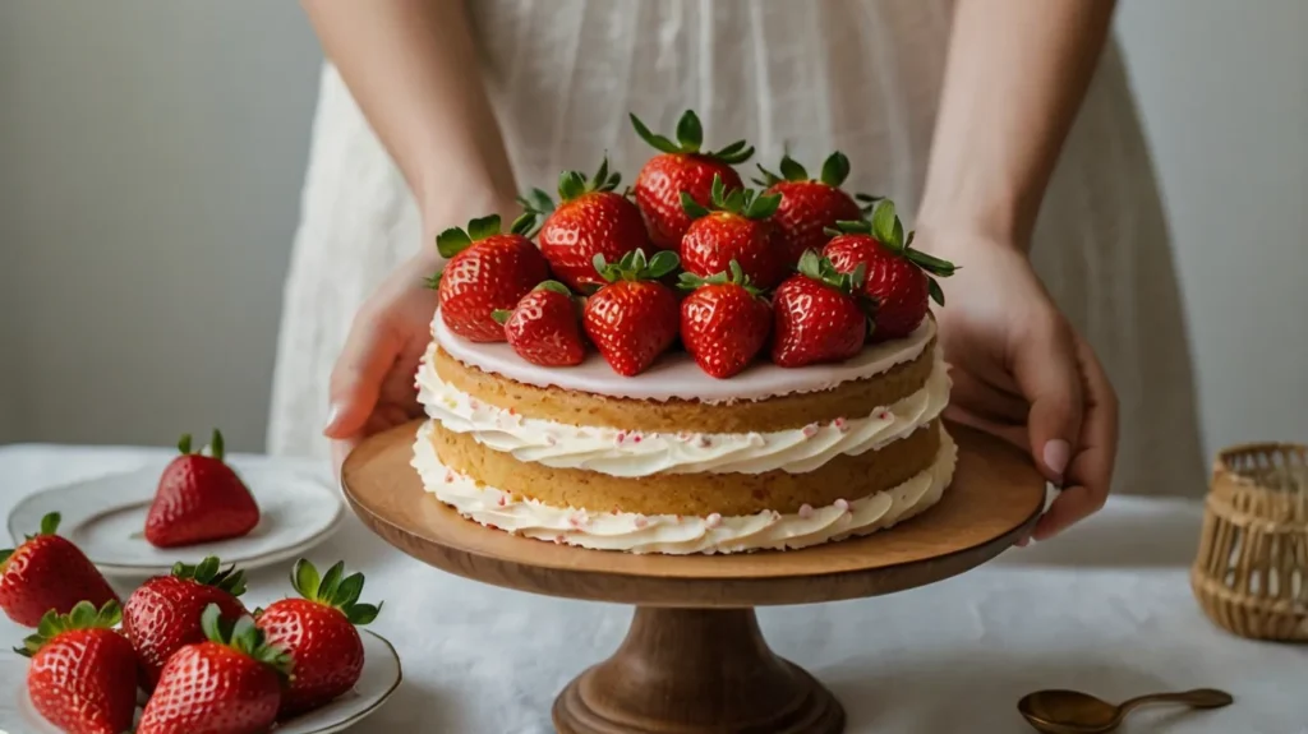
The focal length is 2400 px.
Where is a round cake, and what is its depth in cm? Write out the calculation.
Pixel: (689, 363)
Endpoints: (418, 375), (939, 355)
Size in the image = √((939 − 418)² + (375 − 355)²) = 521 px
Real size ≈ 19.8 cm
Distance from the camera = focal length × real size / size in the image = 2400 × 19.8 / 521 = 91.2 cm
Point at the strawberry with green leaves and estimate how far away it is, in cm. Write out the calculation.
Pixel: (319, 633)
Endpoints: (311, 710), (328, 568)
Size in the image = √((328 − 311)² + (710 − 568)²) = 143 px
Real size ≈ 5.3 cm
Distance from the camera = focal length × real size / size in the image = 2400 × 5.3 / 143 = 89.0 cm
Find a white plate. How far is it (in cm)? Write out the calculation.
Pixel: (312, 721)
Endpoints: (30, 724), (397, 684)
Size in the image = √((397 − 30)² + (724 − 684)²) = 369 px
Real size ≈ 13.9 cm
Distance from the camera = focal length × real size / size in the image = 2400 × 13.9 / 369 = 90.4 cm
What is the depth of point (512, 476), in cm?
92.3
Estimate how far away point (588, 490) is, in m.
0.907
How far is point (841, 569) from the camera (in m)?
0.860
